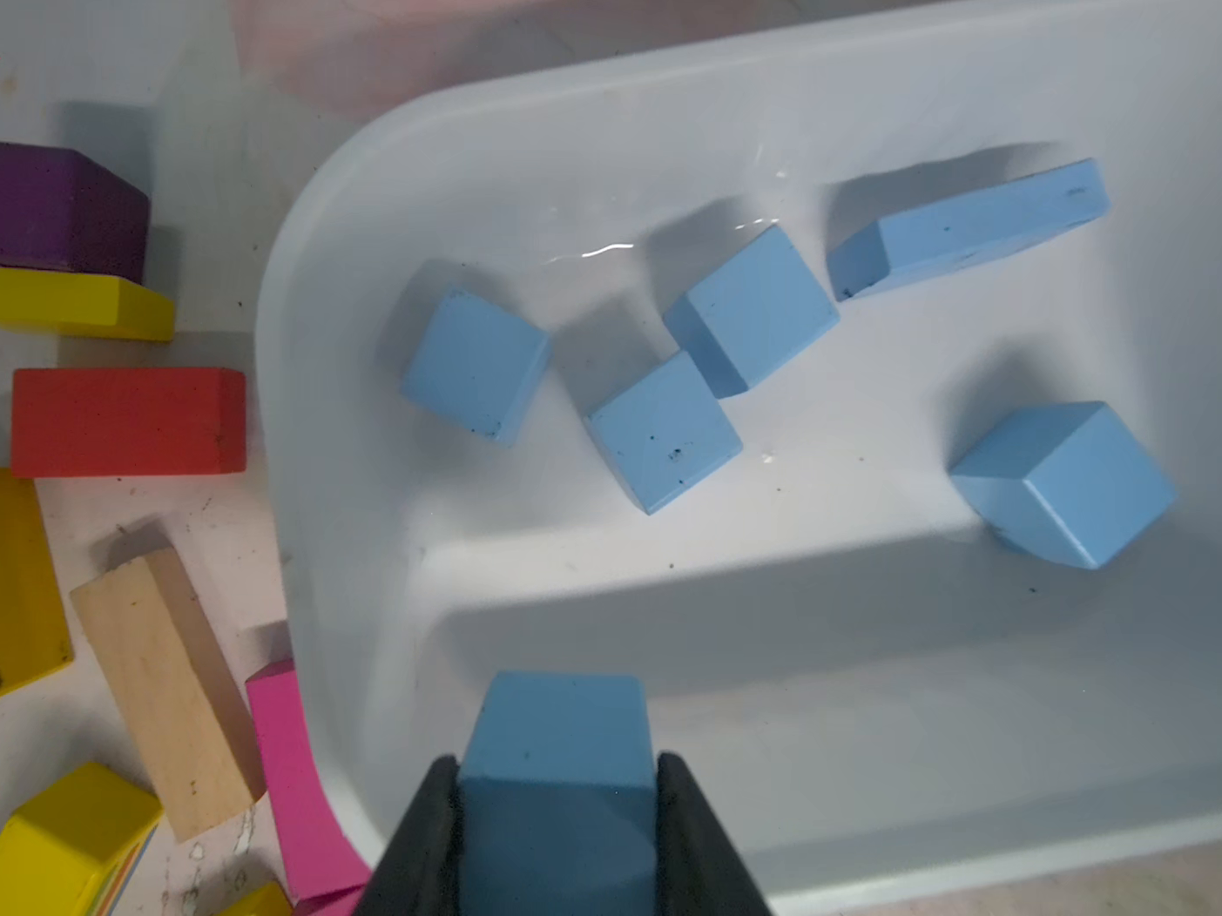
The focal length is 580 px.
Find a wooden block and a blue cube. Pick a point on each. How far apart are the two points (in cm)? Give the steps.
Wooden block: pixel (154, 645), depth ≈ 16.6 cm
Blue cube: pixel (1060, 478), depth ≈ 15.1 cm
Offset in the image plane ≈ 24.8 cm
Depth offset = 16.6 - 15.1 = 1.5 cm
Total distance = √(offset in the image plane² + depth offset²) = √(24.8² + 1.5²) = 24.8 cm
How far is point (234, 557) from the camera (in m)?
0.178
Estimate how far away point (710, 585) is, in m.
0.176
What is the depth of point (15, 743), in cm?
17.7
